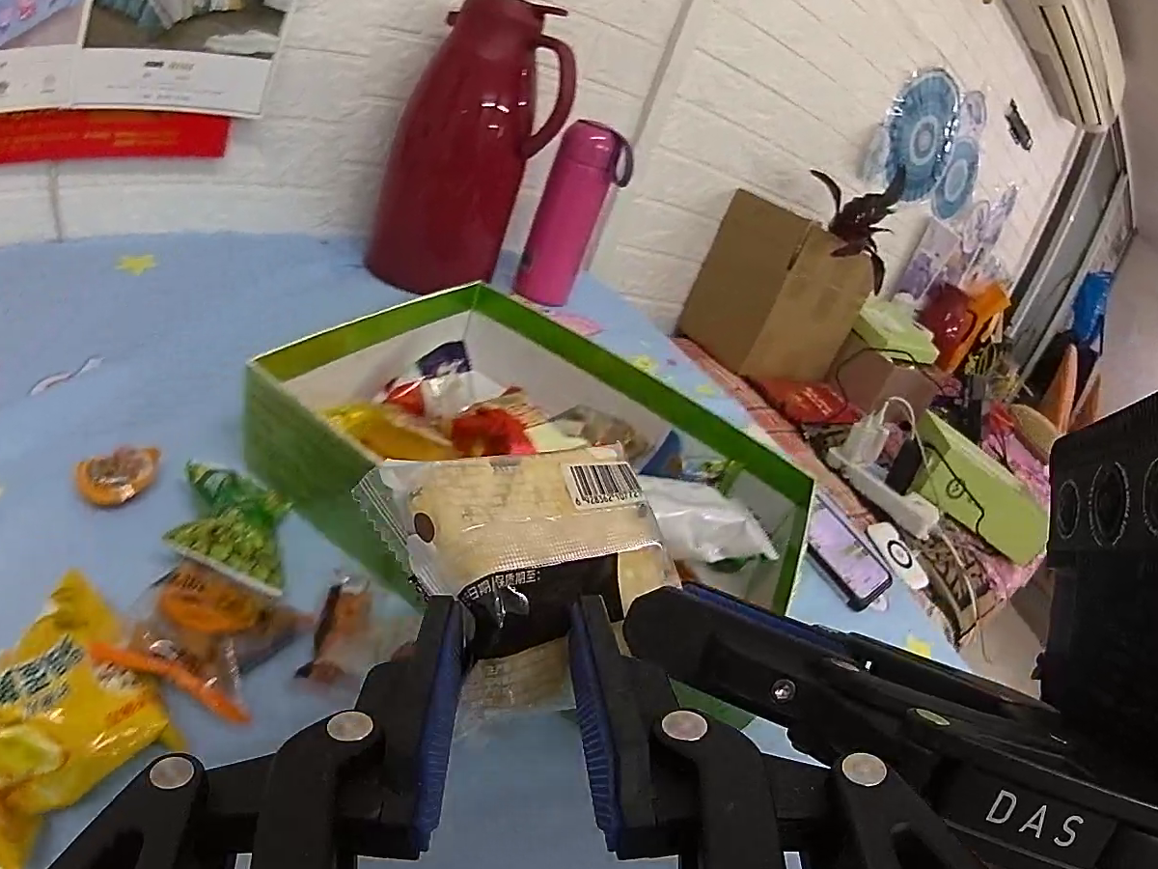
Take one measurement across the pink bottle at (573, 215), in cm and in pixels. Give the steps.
Actual size ≈ 6.5 cm
Endpoints: (538, 203), (599, 224)
Size in pixels = √((599 − 538)² + (224 − 203)²) = 65 px
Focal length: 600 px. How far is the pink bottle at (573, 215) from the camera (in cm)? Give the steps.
Distance = focal length × actual size ÷ size in pixels = 600 × 6.5 ÷ 65 = 60.0 cm
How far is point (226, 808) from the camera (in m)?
0.065
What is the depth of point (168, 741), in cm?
17.5
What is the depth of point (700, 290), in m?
0.874
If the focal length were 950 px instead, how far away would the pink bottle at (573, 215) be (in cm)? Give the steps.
Distance = focal length × actual size ÷ size in pixels = 950 × 6.5 ÷ 65 = 95.0 cm
